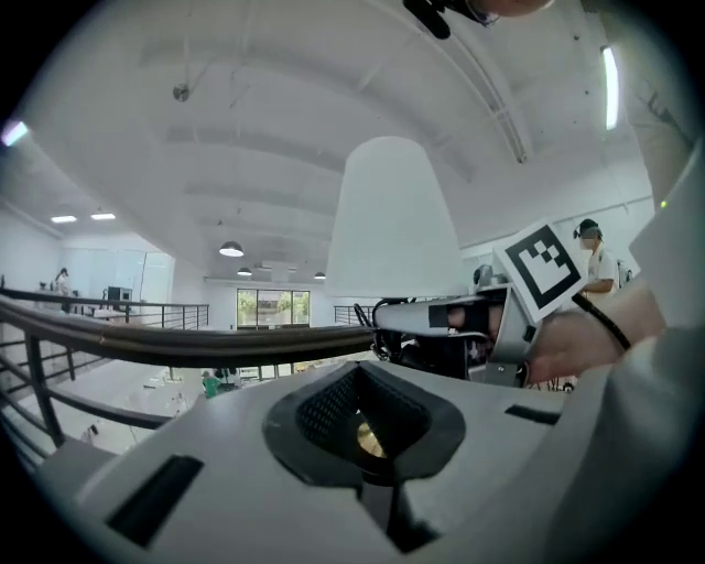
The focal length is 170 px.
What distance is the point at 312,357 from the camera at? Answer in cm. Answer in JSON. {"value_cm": 40.6}
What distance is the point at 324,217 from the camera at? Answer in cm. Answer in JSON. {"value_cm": 495.3}
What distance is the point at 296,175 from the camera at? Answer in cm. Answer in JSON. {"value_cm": 329.4}
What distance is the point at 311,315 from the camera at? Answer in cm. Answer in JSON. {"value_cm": 802.7}
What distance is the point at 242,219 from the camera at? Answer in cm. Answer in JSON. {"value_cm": 435.8}
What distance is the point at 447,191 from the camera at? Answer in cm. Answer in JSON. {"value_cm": 350.6}
